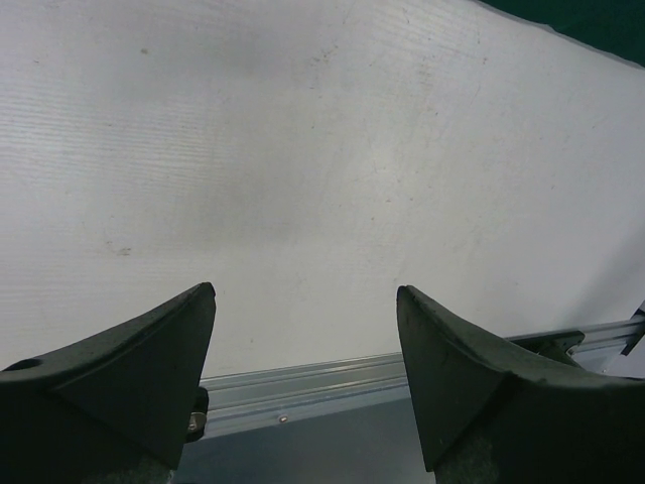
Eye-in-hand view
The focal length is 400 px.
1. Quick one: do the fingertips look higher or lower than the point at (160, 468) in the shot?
Higher.
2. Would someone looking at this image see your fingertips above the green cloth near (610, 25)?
No.
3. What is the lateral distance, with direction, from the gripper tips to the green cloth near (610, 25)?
Right 22.4 cm.
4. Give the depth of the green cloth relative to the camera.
30.2 cm.
